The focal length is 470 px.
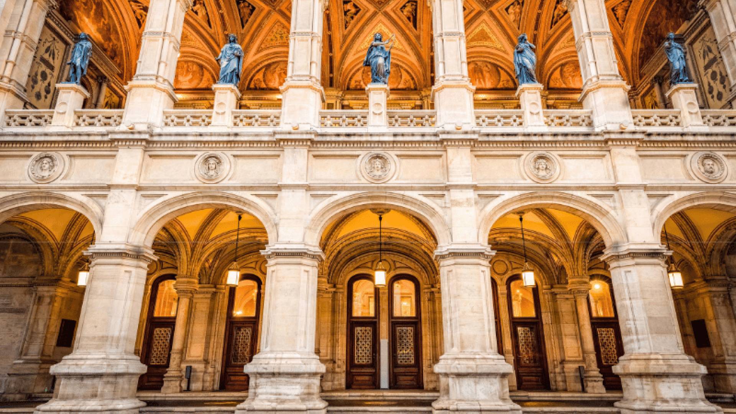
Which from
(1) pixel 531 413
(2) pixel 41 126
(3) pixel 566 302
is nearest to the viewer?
(1) pixel 531 413

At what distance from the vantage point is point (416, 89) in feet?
61.6

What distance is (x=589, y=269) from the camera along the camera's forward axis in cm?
1705

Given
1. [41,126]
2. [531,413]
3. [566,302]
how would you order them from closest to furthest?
[531,413] → [41,126] → [566,302]

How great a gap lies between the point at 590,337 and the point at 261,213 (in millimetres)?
11186

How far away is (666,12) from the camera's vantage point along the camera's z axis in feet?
53.6

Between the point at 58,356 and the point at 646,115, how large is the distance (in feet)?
59.8

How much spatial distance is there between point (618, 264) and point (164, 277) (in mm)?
14887

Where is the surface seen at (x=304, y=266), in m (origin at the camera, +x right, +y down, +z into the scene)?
(-1.43, 1.34, 10.50)

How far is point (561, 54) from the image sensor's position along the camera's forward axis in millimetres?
18672

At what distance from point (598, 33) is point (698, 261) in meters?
7.79

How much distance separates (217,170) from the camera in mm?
11406

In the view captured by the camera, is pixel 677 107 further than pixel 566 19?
No

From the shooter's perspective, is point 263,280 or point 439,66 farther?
point 263,280

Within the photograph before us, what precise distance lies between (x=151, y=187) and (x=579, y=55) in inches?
471

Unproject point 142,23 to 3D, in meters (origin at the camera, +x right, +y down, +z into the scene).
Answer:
(-8.64, -7.05, 17.86)

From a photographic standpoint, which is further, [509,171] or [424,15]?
[424,15]

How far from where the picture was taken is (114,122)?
12.1 metres

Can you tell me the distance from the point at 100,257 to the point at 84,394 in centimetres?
289

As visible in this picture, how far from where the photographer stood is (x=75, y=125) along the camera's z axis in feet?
39.4

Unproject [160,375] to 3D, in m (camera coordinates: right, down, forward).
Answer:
(-7.13, 5.77, 16.00)

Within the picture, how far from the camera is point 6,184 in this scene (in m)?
11.3

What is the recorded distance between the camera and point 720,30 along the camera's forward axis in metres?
13.3
